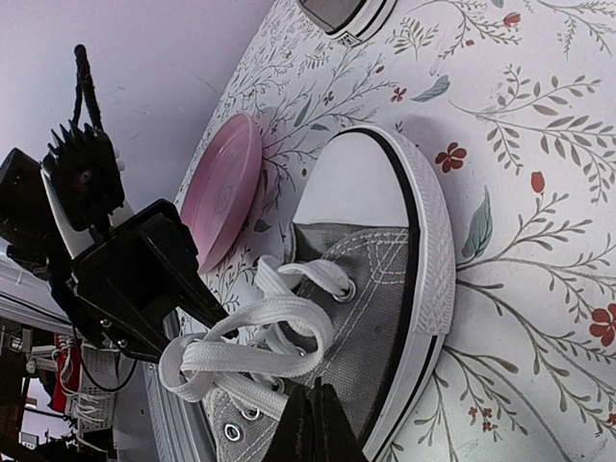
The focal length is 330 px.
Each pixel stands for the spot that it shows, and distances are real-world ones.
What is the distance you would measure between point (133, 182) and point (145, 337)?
612 mm

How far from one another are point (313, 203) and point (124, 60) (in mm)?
641

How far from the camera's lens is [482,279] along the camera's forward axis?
12.0 centimetres

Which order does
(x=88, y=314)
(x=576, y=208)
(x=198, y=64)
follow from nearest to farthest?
(x=576, y=208) < (x=88, y=314) < (x=198, y=64)

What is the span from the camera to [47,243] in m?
0.19

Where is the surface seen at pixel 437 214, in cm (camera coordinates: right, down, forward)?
(5.0, -0.6, 12.2)

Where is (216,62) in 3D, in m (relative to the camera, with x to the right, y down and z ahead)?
(-0.202, -0.361, 0.629)

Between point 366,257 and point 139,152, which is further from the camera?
point 139,152

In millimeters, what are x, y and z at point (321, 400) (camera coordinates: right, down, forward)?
(3, 46, 80)

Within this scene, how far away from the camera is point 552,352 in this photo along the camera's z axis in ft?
0.29

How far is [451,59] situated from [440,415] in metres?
0.19

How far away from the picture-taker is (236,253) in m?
0.31

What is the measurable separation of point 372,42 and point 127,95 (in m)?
0.56

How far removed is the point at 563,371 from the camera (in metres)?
0.08

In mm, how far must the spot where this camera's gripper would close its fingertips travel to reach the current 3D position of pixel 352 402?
27

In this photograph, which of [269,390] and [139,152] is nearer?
[269,390]

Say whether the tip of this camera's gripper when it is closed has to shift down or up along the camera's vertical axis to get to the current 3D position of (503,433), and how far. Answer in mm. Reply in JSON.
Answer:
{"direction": "down", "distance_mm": 23}

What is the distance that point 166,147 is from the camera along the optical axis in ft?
2.15

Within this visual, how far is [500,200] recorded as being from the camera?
122 mm

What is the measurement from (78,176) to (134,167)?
1.951 ft

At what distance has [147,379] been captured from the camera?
452mm

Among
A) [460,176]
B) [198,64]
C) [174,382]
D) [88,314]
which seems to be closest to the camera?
[174,382]

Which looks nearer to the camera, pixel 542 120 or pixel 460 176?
pixel 542 120

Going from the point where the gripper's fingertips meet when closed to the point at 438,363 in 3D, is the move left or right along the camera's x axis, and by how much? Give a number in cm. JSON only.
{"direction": "right", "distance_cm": 5.3}

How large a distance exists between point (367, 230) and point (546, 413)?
9.7cm

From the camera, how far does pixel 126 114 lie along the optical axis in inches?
23.17

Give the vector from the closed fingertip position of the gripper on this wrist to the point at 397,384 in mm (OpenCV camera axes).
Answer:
(32, 6, 19)
